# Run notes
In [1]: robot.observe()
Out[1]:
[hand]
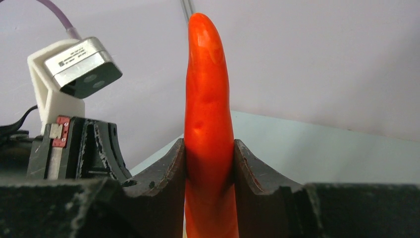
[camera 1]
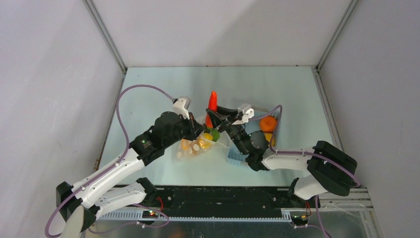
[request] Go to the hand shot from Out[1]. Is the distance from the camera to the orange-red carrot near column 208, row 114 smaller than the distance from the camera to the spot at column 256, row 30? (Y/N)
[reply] Y.
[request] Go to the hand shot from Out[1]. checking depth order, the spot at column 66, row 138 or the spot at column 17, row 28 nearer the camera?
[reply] The spot at column 66, row 138.
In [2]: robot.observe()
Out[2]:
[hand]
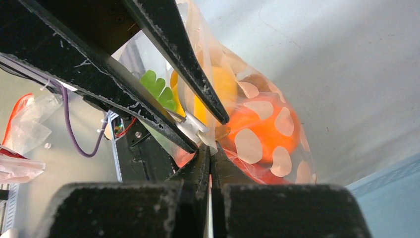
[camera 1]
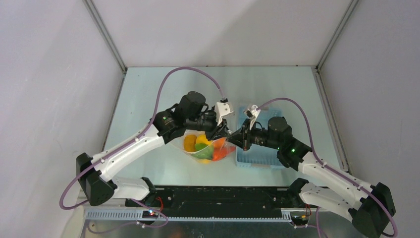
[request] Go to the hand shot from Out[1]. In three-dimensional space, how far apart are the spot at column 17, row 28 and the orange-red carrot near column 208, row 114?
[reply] About 60.0 centimetres.
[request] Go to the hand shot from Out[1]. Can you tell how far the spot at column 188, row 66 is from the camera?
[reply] About 11.6 centimetres.
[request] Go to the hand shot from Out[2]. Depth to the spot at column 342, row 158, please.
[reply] About 29.7 centimetres.
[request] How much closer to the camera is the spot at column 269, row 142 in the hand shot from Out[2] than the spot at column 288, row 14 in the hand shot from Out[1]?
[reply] 38.8 centimetres.
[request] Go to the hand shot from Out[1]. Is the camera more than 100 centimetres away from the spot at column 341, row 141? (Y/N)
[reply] N.
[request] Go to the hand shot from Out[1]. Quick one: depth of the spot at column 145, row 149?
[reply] About 74.4 centimetres.
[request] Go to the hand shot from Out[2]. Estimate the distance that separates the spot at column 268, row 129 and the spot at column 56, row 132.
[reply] About 68.1 centimetres.
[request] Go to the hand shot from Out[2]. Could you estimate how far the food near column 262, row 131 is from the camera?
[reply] About 18.0 centimetres.
